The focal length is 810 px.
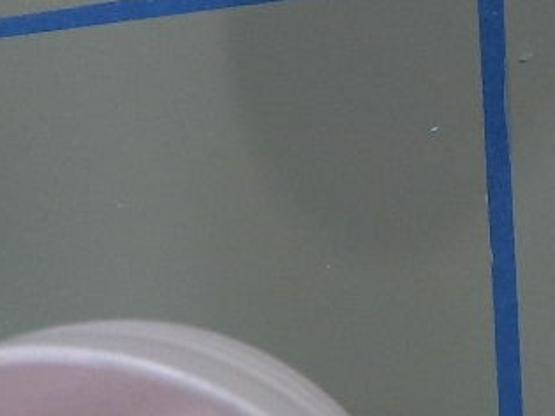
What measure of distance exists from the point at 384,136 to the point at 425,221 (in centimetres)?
3.8

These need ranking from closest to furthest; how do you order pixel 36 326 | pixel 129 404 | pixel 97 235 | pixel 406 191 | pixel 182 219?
pixel 129 404 → pixel 406 191 → pixel 182 219 → pixel 97 235 → pixel 36 326

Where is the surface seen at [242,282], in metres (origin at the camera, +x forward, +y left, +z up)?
(0.380, 0.016, -0.034)

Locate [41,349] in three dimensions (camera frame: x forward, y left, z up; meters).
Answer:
(0.168, 0.046, -0.028)

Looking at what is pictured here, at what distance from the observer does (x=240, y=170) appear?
37.1 cm

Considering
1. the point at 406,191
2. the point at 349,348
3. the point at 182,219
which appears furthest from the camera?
the point at 182,219

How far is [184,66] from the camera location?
37.9 centimetres

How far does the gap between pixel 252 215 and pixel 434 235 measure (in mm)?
88

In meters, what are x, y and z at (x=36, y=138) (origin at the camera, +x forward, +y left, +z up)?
(0.436, 0.125, 0.036)

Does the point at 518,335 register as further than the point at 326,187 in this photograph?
No

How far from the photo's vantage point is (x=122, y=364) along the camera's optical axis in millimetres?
168

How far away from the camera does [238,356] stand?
18.2cm

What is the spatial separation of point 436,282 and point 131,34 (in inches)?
7.33

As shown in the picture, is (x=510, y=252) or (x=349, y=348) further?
(x=349, y=348)

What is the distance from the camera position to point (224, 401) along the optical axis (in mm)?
168

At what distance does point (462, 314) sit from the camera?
0.324 m

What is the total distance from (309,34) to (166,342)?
0.641 ft

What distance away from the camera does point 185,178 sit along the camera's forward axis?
38.8 centimetres

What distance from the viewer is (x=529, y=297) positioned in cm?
30.8

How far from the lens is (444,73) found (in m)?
0.312

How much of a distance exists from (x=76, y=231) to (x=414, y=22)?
0.698 feet

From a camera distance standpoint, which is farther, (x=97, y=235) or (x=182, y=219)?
(x=97, y=235)

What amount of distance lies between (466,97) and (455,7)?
0.035m
